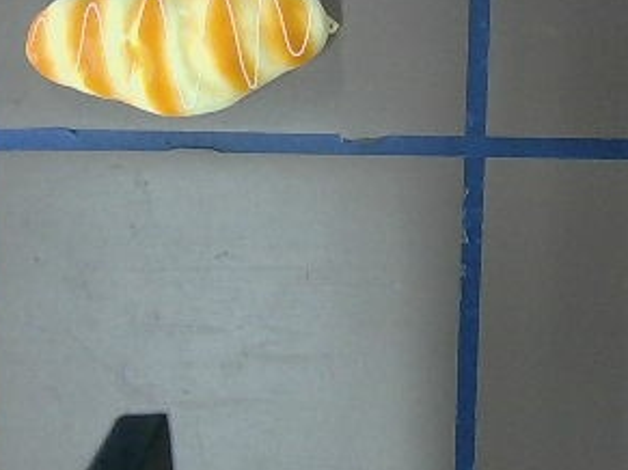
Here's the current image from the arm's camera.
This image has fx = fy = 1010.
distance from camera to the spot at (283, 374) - 50 cm.
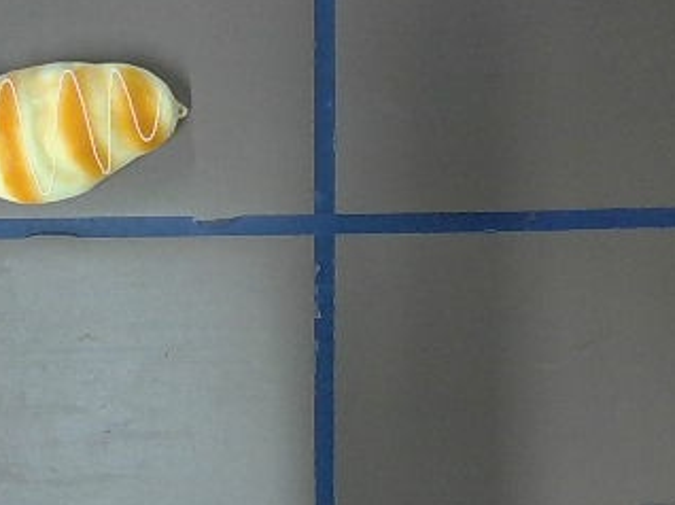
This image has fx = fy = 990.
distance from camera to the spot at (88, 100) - 43 cm.
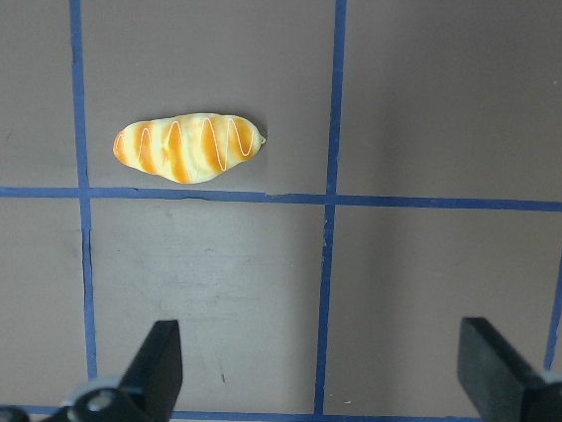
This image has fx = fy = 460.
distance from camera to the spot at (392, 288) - 47 cm.
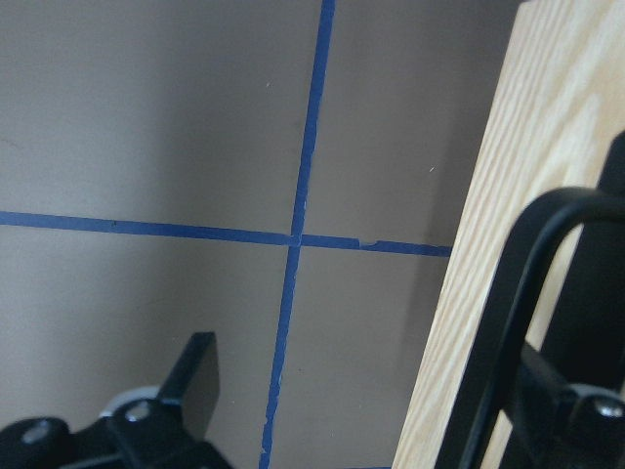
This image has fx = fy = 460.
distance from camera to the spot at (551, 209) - 12 cm.
